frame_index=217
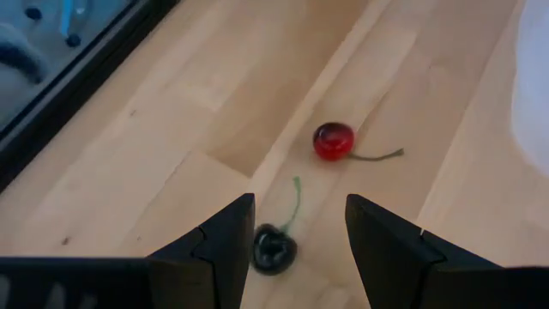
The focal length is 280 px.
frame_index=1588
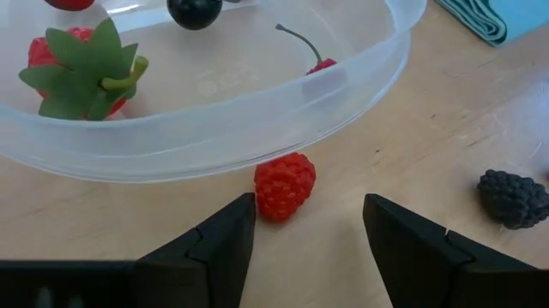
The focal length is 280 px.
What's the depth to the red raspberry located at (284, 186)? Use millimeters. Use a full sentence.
The distance between the lens and the red raspberry located at (284, 186) is 101mm.
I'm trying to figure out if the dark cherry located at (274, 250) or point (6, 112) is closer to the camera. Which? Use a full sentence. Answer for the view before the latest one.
Between the dark cherry located at (274, 250) and point (6, 112), the one that comes first in depth is the dark cherry located at (274, 250).
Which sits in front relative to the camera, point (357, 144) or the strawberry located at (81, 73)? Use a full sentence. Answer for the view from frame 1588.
Comparing point (357, 144) and the strawberry located at (81, 73), the smaller distance from the camera belongs to the strawberry located at (81, 73).
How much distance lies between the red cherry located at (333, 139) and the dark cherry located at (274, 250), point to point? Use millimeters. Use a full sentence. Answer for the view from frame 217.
Going straight from the red cherry located at (333, 139) to the dark cherry located at (274, 250) covers 66mm.
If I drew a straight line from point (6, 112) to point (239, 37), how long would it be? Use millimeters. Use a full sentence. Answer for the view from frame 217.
From point (6, 112) to point (239, 37) it is 158mm.
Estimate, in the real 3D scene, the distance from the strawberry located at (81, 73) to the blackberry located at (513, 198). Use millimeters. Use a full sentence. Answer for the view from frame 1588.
The distance of the strawberry located at (81, 73) from the blackberry located at (513, 198) is about 173mm.
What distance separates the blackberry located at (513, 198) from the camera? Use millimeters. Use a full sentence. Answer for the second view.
The blackberry located at (513, 198) appears at a camera distance of 116mm.
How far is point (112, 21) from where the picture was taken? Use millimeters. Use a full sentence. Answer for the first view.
Point (112, 21) sits 204mm from the camera.
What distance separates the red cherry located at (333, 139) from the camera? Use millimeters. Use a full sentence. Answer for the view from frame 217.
The camera is separated from the red cherry located at (333, 139) by 153mm.
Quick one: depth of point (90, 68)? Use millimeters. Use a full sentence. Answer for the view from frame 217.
The photo places point (90, 68) at a depth of 193mm.
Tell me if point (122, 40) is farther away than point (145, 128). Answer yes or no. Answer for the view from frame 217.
yes
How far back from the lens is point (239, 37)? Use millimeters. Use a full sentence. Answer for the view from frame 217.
Relative to the camera, point (239, 37) sits at a depth of 197mm.
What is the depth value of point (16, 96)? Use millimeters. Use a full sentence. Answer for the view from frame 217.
The camera sees point (16, 96) at a depth of 180mm.
